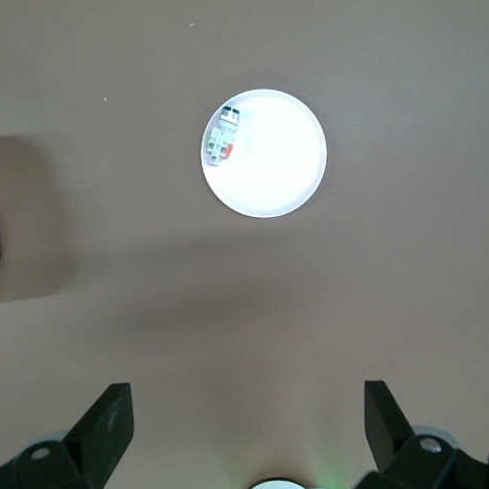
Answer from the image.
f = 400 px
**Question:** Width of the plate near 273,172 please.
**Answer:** 7.2 inches

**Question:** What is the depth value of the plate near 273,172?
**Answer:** 23.5 inches

